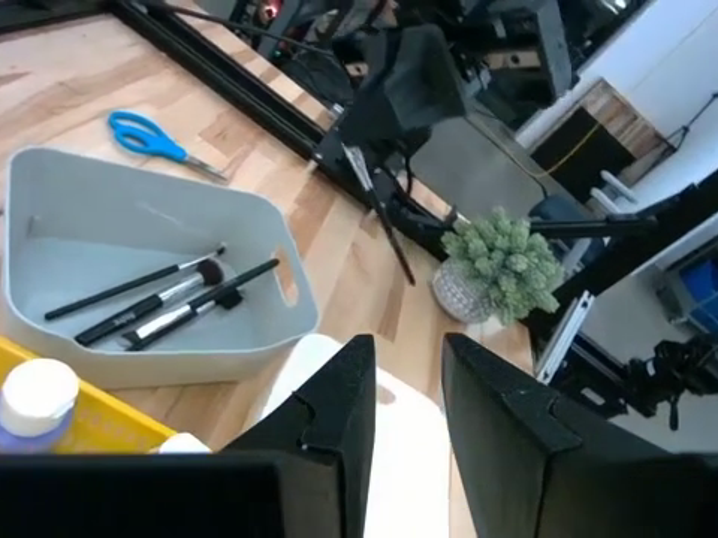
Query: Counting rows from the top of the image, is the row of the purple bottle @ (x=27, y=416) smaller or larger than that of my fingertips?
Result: larger
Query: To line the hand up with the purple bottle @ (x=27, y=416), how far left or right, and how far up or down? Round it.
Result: left by 0.15 metres / down by 0.07 metres
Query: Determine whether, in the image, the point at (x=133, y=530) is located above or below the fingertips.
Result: below
